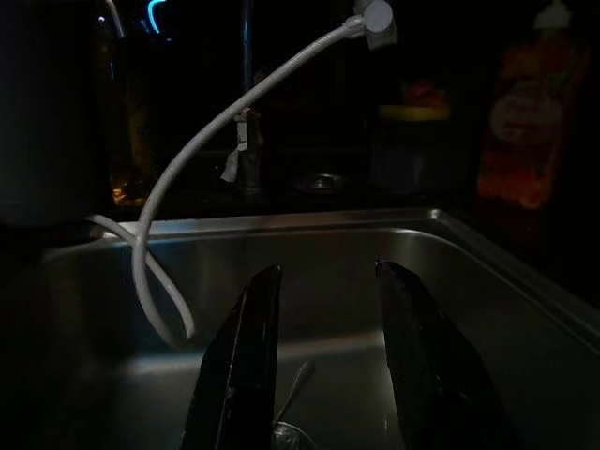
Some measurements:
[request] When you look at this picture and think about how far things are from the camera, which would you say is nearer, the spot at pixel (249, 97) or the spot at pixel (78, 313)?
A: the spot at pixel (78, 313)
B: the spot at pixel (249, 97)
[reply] B
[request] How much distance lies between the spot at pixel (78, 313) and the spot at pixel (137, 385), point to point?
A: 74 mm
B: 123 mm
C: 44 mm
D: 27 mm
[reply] B
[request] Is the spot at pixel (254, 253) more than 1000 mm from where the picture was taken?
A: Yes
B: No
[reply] B
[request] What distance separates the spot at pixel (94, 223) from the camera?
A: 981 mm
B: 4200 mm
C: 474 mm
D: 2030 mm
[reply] C
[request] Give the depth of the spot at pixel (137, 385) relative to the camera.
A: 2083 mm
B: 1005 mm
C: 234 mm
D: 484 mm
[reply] D
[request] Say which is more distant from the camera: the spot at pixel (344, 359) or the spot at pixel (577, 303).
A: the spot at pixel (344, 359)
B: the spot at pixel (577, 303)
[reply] A
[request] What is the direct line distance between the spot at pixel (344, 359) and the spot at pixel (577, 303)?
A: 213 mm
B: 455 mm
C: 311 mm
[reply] C
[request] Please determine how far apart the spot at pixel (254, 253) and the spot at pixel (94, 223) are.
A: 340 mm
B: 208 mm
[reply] B
